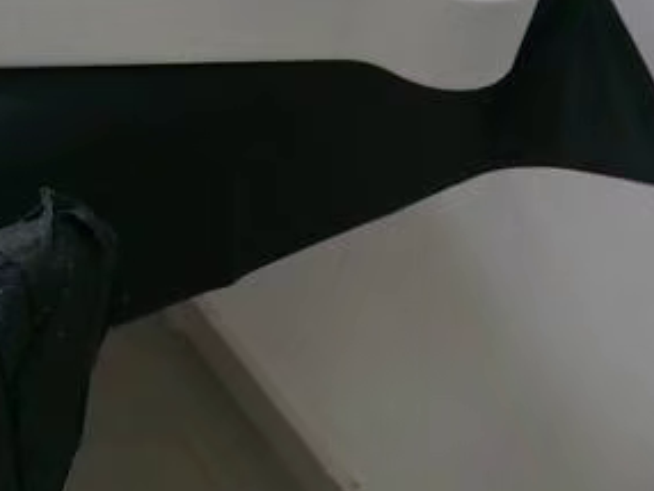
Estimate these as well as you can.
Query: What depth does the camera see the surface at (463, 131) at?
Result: Around 0.355 m.
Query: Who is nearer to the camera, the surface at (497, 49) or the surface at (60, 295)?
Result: The surface at (60, 295), I think.
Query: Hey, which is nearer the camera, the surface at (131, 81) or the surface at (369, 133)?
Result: The surface at (131, 81), by the look of it.
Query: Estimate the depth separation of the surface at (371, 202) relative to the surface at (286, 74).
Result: 0.049 m, approximately.
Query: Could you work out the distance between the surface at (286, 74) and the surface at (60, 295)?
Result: Looks like 0.217 m.
